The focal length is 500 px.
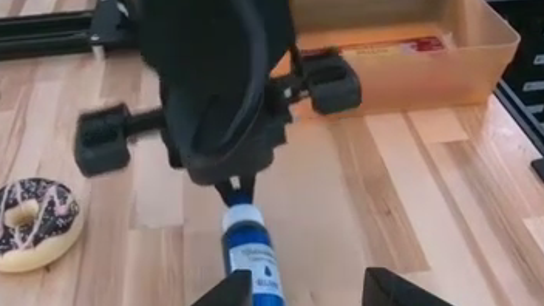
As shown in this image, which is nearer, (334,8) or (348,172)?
(348,172)

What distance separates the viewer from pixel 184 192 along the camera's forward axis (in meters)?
0.425

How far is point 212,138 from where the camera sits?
9.51 inches

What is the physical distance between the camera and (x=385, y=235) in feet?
1.256

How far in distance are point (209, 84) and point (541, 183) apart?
33.1 cm

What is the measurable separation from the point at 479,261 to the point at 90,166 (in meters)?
0.278

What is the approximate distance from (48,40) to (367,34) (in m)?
0.378

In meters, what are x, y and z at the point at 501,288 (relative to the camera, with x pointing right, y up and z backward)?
(0.161, -0.095, -0.344)

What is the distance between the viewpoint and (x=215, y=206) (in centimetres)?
41.1

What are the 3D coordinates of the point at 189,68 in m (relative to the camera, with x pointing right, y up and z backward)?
(-0.034, 0.034, -0.209)

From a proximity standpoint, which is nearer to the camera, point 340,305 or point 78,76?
point 340,305

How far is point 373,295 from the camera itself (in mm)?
96

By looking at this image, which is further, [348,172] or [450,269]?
[348,172]

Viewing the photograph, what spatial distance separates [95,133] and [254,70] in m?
0.134

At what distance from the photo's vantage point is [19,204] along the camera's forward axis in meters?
0.383

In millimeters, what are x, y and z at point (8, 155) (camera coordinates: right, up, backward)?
(-249, -3, -470)

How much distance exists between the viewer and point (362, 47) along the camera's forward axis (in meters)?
0.580

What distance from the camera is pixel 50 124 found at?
505 mm

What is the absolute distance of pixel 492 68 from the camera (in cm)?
48.1

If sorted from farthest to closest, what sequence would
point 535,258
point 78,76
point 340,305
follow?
point 78,76
point 535,258
point 340,305

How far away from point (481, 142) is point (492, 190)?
6.4cm

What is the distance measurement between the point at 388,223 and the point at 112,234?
0.219m

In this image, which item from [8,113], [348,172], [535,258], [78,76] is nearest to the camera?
[535,258]
